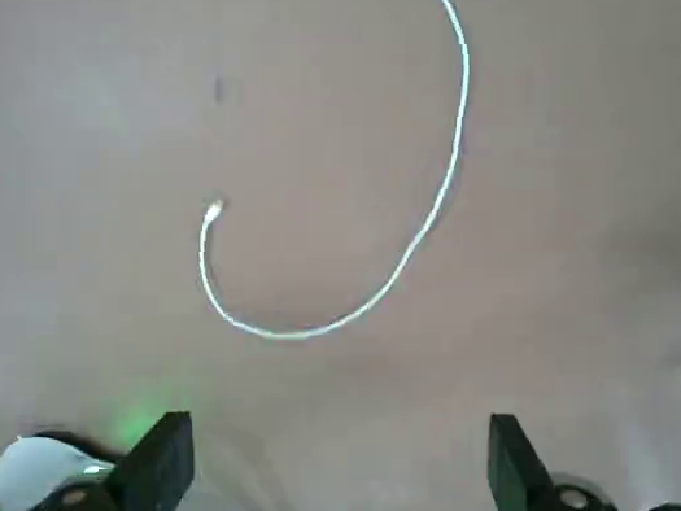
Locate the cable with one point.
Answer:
(398, 270)

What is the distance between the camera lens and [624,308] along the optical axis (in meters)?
0.41

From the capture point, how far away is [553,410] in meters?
0.45

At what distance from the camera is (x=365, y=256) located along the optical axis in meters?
0.44

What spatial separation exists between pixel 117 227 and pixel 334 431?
289mm

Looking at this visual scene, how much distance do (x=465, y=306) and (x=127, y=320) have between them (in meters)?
0.33

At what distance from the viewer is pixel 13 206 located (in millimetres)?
499

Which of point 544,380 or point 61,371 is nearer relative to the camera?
point 544,380

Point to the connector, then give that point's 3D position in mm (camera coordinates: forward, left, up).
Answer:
(214,209), at (457, 111, 41)

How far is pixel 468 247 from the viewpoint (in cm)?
41.9

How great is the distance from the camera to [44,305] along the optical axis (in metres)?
0.53

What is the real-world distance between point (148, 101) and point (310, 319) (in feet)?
0.78

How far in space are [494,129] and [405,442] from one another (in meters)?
0.31

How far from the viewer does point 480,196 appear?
40.3 centimetres

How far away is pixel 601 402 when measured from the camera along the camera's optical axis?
17.36 inches

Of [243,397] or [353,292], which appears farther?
[243,397]

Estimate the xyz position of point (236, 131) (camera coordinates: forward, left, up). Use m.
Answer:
(0.429, 0.086, 0.104)

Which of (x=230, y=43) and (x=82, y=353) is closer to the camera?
(x=230, y=43)

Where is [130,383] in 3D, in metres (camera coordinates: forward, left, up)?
(0.544, 0.222, -0.136)
